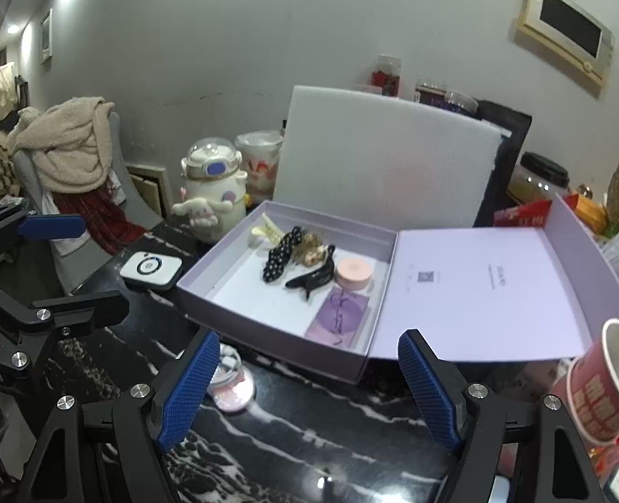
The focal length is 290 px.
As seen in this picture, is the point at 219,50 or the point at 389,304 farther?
the point at 219,50

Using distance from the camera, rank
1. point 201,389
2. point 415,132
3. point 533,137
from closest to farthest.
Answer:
point 201,389, point 415,132, point 533,137

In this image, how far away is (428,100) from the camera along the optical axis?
41.9cm

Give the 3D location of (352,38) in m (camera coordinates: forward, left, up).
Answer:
(0.489, -0.094, 0.466)

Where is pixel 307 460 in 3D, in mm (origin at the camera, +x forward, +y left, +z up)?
(208, 2, -189)

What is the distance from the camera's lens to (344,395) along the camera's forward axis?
0.868ft

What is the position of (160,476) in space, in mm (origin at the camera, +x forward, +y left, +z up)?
(42, 34, -50)

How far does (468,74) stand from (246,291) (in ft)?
1.91

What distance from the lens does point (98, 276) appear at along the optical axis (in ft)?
1.23

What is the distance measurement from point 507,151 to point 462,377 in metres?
0.35

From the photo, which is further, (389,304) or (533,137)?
(533,137)

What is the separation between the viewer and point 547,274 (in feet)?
0.77

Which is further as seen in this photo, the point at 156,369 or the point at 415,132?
the point at 415,132

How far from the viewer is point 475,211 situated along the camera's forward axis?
34.5 centimetres

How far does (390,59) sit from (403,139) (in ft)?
0.77

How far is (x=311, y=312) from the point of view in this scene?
349 millimetres

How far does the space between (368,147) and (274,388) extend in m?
0.35

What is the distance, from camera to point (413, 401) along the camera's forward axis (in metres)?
0.26

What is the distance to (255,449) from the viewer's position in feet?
0.70

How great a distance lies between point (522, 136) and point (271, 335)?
1.273ft

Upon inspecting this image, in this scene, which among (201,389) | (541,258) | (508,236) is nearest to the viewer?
(201,389)

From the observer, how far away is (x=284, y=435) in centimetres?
22.7

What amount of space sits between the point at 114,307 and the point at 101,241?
3.084ft
